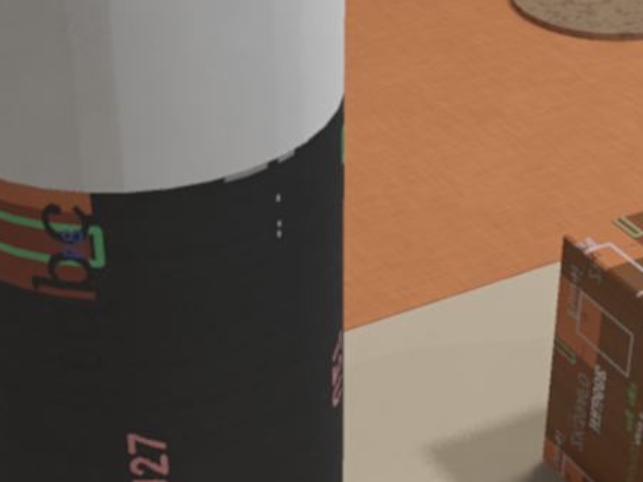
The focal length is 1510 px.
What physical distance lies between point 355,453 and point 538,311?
0.314 feet

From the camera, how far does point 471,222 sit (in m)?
0.557

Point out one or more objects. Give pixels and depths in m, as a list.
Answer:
- coaster (604,0): 0.715 m

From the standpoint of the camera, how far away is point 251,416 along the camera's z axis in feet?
1.028

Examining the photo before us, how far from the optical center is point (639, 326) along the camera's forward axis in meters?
0.383

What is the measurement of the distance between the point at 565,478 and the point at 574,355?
43mm

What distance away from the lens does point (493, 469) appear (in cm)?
44.4

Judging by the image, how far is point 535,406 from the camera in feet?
1.536

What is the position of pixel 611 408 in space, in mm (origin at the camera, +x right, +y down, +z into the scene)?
(77, 45, 405)

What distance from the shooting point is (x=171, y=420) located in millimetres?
306

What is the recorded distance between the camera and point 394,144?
0.607 metres

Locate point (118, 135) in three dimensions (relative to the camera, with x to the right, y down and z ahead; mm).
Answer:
(-36, -19, 269)

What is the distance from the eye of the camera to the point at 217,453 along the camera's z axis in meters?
0.314
